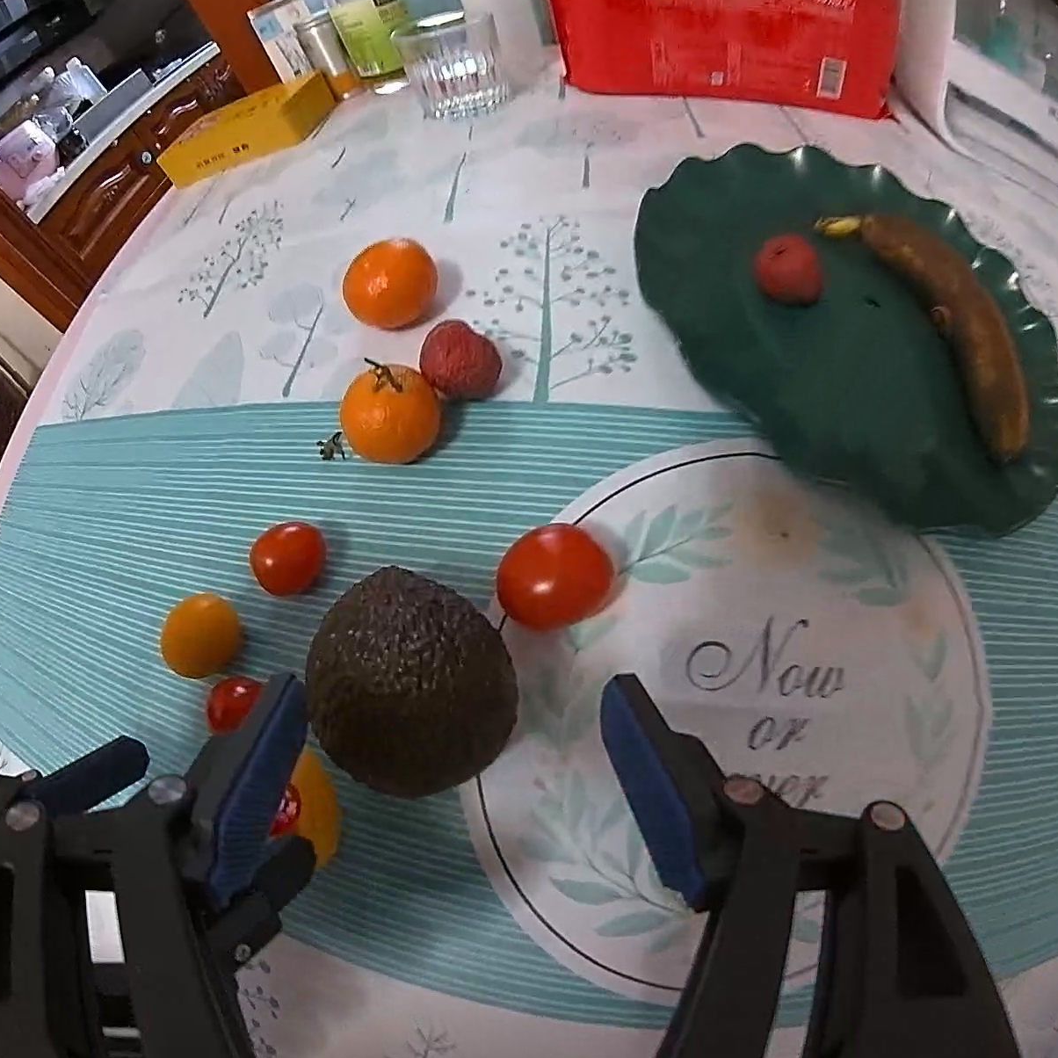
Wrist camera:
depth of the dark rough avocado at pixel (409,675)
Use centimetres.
The depth is 13.0 cm.
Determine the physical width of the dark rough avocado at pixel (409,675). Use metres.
The dark rough avocado at pixel (409,675): about 0.060 m.
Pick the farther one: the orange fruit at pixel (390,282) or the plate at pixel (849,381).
My answer is the orange fruit.
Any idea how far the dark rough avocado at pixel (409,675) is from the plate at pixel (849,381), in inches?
I'd say 8.0 in.
